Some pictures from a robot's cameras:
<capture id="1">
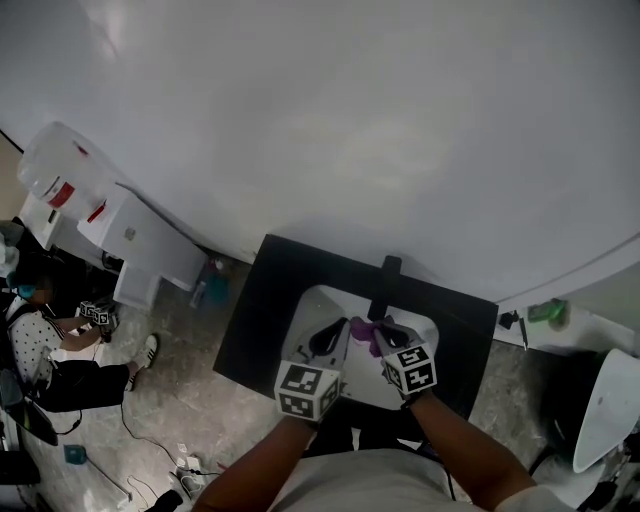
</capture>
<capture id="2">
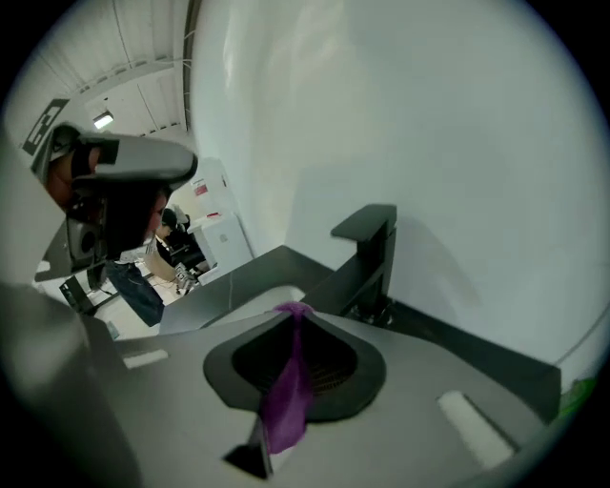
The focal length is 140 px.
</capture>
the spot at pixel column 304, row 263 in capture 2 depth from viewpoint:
430 millimeters
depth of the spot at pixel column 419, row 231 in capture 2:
168 millimeters
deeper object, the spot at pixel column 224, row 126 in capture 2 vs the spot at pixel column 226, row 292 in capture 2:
The spot at pixel column 224, row 126 in capture 2
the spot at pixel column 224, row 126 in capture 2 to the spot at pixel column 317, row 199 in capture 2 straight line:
724 millimeters
